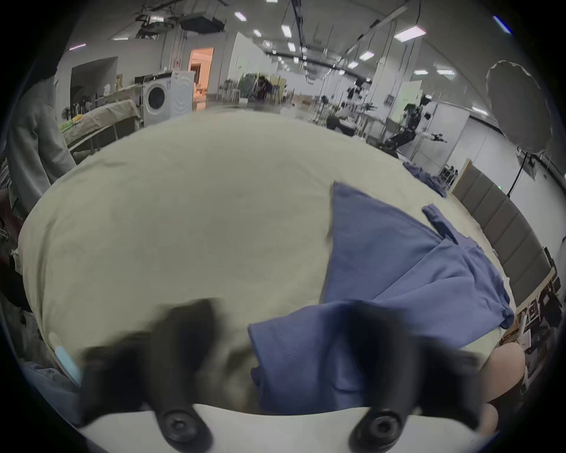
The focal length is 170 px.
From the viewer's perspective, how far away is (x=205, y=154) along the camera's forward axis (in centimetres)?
28.8

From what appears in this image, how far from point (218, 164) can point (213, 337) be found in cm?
26.4

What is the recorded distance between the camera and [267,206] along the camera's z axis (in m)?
0.208

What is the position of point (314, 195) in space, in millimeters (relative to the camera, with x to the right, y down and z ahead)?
(48, -49, 254)

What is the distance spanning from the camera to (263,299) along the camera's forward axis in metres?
0.123

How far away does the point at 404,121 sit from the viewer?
196.8 centimetres

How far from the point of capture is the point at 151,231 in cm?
13.9

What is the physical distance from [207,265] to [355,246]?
16.0cm

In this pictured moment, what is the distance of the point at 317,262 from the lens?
162 millimetres

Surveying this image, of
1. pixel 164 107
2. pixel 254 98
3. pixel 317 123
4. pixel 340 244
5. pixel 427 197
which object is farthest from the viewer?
pixel 254 98

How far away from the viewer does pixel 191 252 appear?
13.7cm

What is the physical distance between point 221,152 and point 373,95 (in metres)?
6.547

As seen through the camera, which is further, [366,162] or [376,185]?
[366,162]

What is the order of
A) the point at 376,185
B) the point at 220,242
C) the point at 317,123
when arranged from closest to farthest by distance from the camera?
1. the point at 220,242
2. the point at 376,185
3. the point at 317,123

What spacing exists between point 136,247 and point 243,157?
9.83 inches

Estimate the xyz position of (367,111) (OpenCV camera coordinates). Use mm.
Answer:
(2009, -2763, 3023)

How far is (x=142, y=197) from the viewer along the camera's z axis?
0.168 metres

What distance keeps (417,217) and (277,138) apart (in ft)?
1.430

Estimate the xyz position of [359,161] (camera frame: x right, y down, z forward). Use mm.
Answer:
(247, -213, 483)

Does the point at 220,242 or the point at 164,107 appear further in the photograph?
the point at 164,107

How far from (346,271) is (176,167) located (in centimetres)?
29.4

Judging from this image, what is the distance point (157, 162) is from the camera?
0.240 meters

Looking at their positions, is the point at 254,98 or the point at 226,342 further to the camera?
the point at 254,98
